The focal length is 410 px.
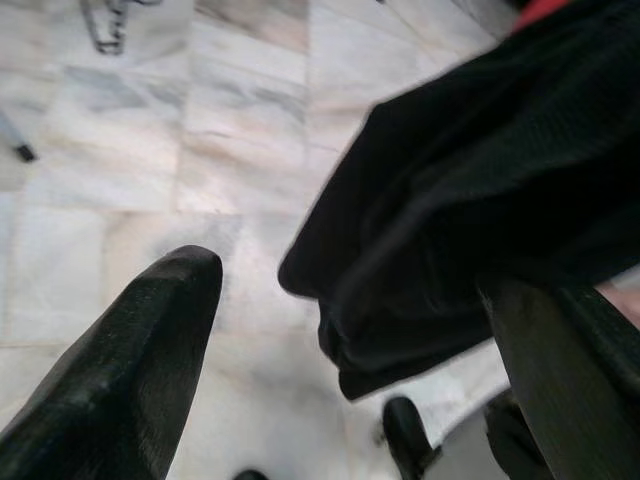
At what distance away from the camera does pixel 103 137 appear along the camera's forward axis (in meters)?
0.840

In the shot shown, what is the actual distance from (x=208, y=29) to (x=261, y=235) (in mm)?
587

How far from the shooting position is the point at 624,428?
58 mm

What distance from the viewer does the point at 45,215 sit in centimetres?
74.1

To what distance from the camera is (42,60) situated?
884mm

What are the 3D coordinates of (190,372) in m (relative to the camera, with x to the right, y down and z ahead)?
(-0.026, 0.026, 0.078)

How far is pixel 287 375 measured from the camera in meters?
0.721

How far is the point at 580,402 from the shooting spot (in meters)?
0.066

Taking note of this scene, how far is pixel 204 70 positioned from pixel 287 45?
0.781 feet

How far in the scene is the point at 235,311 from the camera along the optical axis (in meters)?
0.746

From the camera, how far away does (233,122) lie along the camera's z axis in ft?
3.014

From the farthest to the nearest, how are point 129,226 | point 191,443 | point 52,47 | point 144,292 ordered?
1. point 52,47
2. point 129,226
3. point 191,443
4. point 144,292

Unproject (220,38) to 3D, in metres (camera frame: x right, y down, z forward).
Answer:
(-0.269, -0.507, 1.016)

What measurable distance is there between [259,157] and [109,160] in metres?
0.306

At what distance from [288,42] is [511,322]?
112.5 centimetres

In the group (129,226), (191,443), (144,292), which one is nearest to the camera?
(144,292)

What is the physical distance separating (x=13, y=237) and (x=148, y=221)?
8.81 inches

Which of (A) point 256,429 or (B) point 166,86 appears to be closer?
(A) point 256,429

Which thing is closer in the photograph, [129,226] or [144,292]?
[144,292]

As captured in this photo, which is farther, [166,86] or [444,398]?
[166,86]

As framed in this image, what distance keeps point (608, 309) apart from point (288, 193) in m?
0.826

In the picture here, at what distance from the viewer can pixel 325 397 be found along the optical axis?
0.718m

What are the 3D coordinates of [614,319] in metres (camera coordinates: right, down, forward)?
(0.047, 0.013, 0.066)
